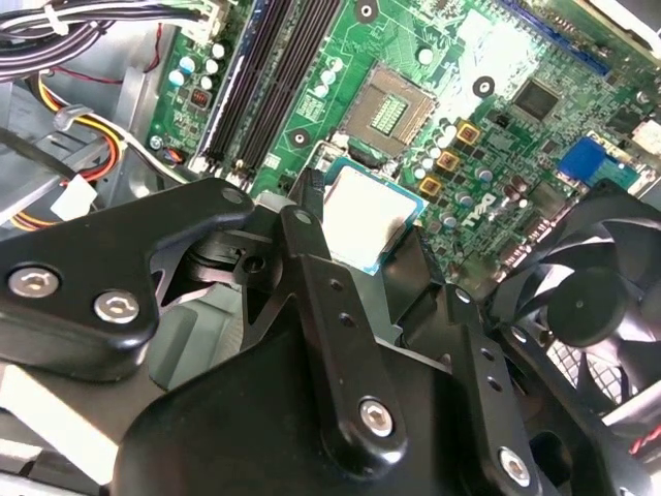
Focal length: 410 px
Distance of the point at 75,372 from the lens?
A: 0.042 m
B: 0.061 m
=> B
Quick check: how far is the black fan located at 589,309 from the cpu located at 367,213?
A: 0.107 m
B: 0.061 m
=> A
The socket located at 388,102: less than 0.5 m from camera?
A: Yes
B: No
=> A
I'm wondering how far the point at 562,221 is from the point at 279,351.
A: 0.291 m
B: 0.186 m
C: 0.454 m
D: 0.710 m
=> B
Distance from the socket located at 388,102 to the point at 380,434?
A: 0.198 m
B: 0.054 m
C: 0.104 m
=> A
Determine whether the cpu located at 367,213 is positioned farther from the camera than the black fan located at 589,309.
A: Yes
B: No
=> B
